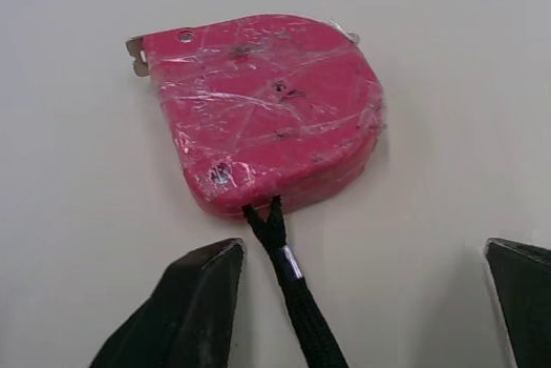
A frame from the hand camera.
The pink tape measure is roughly 5.5 cm across.
